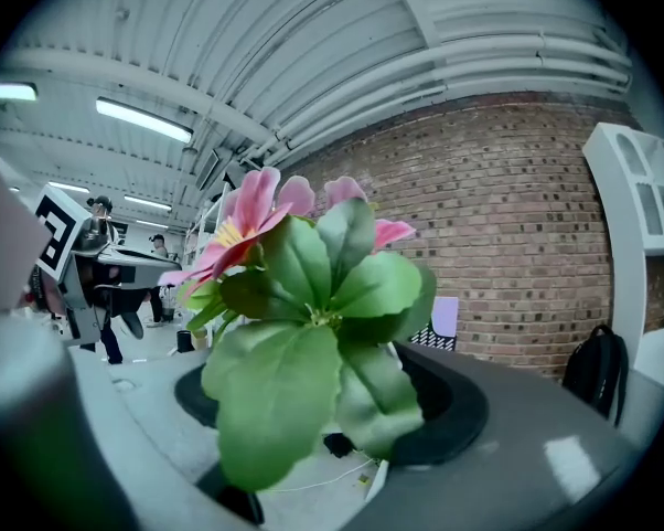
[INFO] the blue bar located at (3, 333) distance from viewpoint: blue bar not visible
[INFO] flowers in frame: yes
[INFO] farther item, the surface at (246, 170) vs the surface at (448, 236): the surface at (246, 170)
